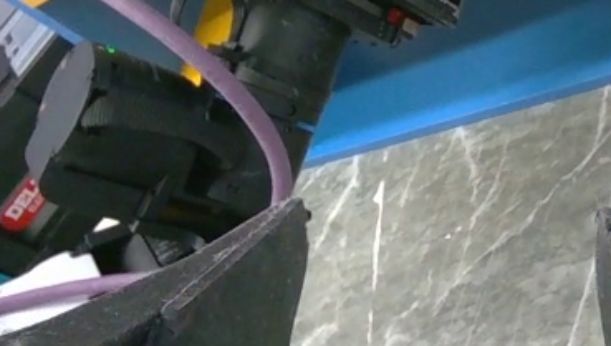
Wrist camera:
Camera-wise, the spot at pixel <512, 4> or the spot at pixel <510, 317>, which is closer?
=> the spot at pixel <510, 317>
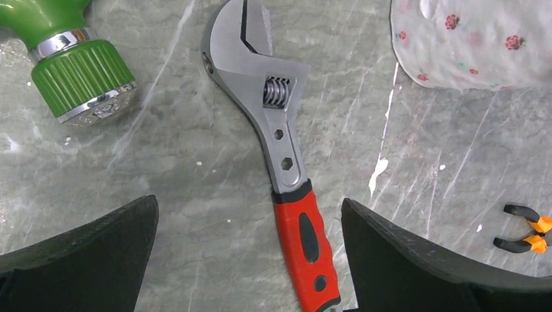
Camera-wise, the spot at pixel <73, 75> or the spot at pixel <221, 91>, which is closer?
=> the spot at pixel <73, 75>
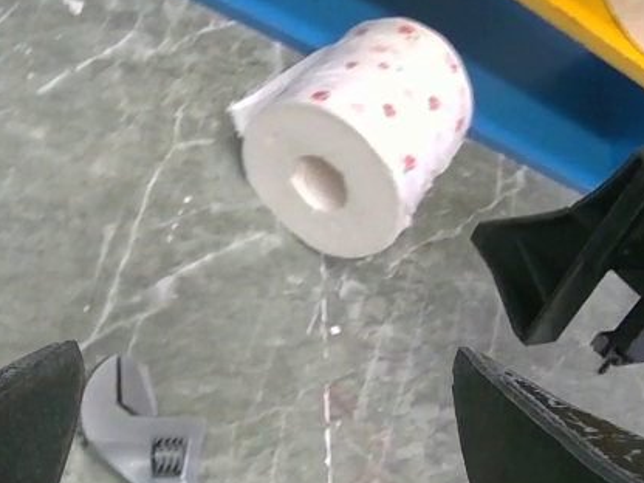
Camera-wise, the spot at pixel <39, 335> or the spot at pixel <28, 420>, which is closer?
=> the spot at pixel <28, 420>
